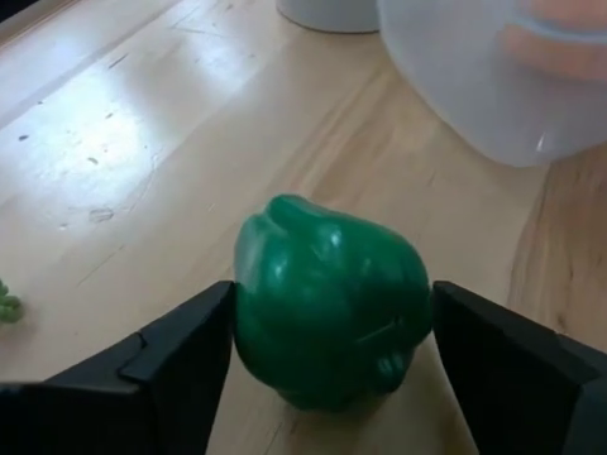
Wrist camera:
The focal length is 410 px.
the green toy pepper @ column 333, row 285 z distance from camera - 3.3 inches
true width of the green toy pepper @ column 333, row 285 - 1.7 inches
